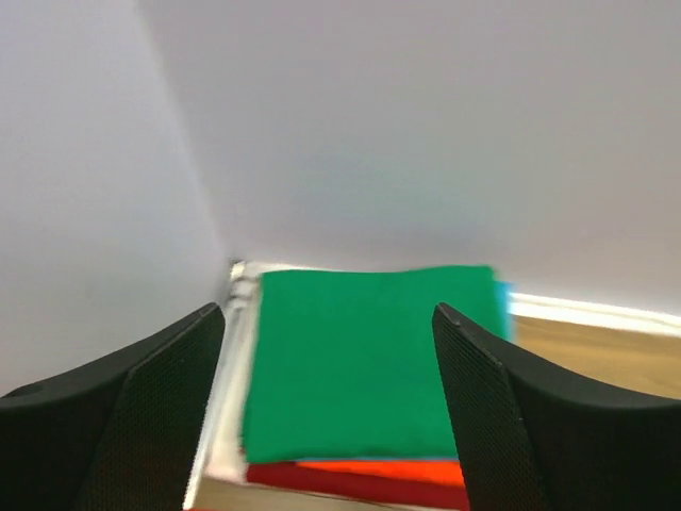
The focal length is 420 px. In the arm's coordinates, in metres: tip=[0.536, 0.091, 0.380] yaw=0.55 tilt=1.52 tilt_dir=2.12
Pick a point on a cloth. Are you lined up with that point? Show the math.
Cloth: at (346, 385)
Where the gripper would land if lowered straight down: (321, 473)
Gap right in the picture ≈ 0.023 m
Gap up in the picture ≈ 0.075 m
Picture right, in the arm's axes = (cos(yaw), sin(yaw)) = (cos(0.55), sin(0.55)) = (0.853, 0.523)
Picture up, in the arm's axes = (-sin(yaw), cos(yaw)) = (-0.523, 0.853)
Move = gap right · picture right + gap up · picture up = 0.023 · (0.853, 0.523) + 0.075 · (-0.523, 0.853) = (-0.020, 0.076) m
New position = tip + move = (0.536, 0.091) + (-0.020, 0.076) = (0.516, 0.167) m
Length of the move = √((-0.020)² + 0.076²) = 0.079 m
Lined up (within 0.02 m)? 0.079 ≥ 0.02, so no
